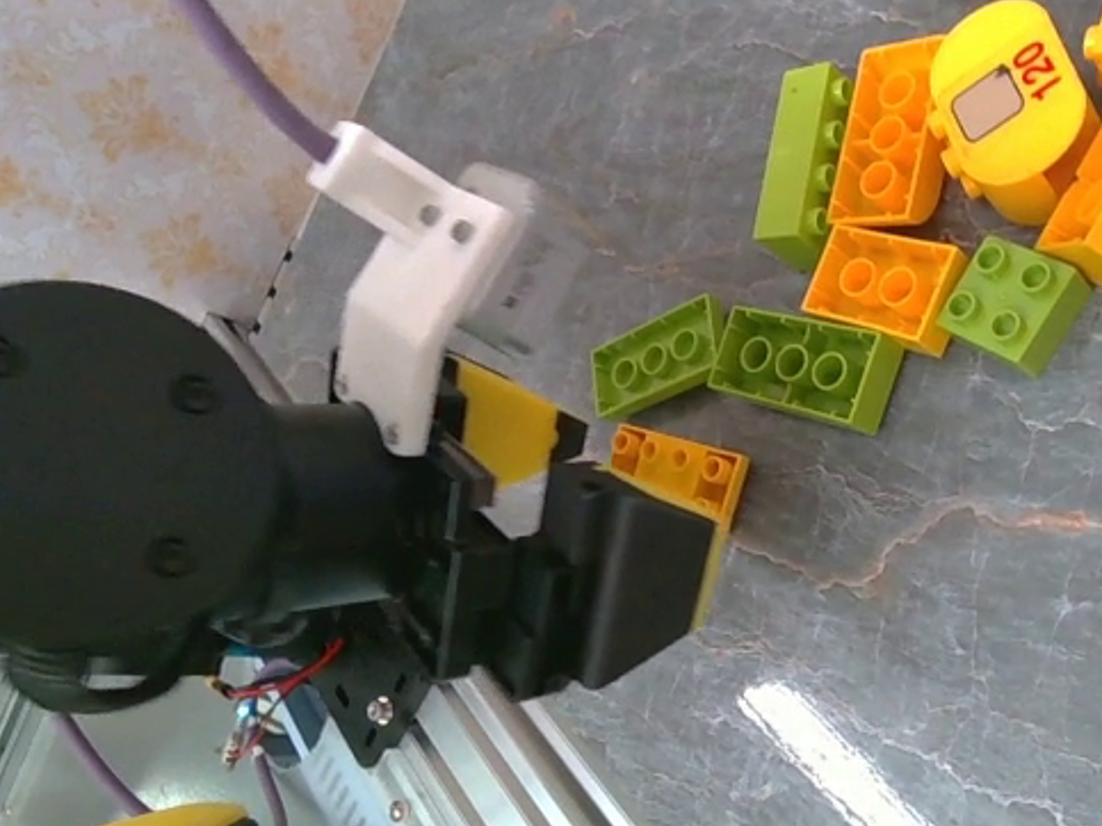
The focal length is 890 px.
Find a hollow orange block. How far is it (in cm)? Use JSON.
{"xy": [886, 284], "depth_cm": 29.4}
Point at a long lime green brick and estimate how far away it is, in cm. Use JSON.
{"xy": [811, 368], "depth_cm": 30.9}
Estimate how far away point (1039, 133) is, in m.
0.258
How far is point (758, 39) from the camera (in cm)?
37.4
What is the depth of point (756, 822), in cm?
31.6
